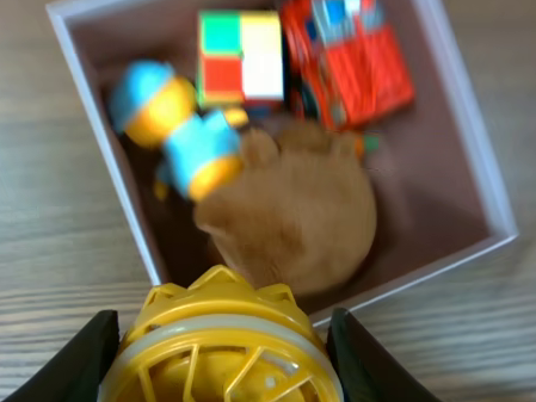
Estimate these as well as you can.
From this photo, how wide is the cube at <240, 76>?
That'd be about 2.0 inches.
